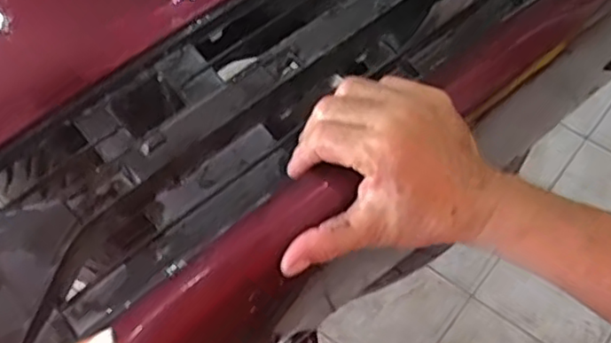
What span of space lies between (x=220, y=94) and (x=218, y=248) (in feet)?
0.367

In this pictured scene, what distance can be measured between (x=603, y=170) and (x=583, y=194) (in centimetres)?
9.0

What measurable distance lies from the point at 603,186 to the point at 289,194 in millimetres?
1652

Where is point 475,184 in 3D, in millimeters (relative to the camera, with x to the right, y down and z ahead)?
(106, 8, 414)

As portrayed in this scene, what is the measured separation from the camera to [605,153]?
1814 mm

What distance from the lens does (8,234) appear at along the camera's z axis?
0.425 metres

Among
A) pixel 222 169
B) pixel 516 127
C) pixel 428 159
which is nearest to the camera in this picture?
pixel 428 159

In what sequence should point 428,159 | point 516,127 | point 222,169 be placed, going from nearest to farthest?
point 428,159
point 222,169
point 516,127

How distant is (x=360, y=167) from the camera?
400mm

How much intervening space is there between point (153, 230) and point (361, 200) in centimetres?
14.9

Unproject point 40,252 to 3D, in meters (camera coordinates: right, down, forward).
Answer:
(-0.172, 0.052, 0.422)

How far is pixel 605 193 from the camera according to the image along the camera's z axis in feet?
6.150

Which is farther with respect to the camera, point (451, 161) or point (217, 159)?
point (217, 159)

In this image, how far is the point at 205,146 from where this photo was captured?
458 millimetres

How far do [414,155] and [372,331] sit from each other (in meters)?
1.206

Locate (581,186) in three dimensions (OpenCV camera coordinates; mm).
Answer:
(780, 43, 1881)

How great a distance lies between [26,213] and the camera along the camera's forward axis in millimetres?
432

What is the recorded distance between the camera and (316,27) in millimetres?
498

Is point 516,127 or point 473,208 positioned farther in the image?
point 516,127

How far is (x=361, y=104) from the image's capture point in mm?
417

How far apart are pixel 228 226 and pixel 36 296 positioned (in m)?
0.130

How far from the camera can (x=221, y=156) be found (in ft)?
1.581

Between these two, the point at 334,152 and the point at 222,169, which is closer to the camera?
the point at 334,152
